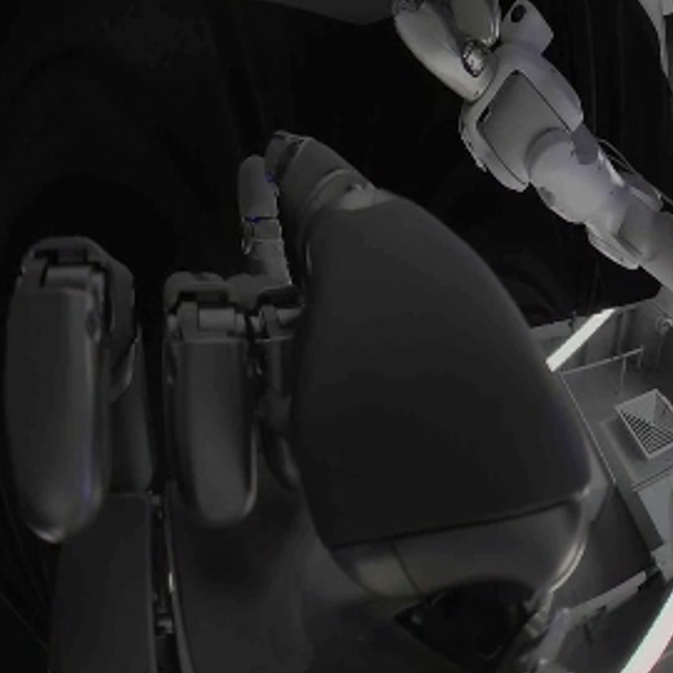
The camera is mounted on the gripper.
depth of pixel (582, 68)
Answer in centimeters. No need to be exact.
I'd say 96 centimeters.

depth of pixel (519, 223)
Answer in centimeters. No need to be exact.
The depth is 111 centimeters.

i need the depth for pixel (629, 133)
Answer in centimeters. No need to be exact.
Somewhere near 104 centimeters.

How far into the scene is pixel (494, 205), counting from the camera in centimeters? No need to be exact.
Roughly 109 centimeters.

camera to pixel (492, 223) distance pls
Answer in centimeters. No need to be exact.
Approximately 112 centimeters.

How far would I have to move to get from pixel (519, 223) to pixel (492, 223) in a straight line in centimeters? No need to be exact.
It comes to 11 centimeters.

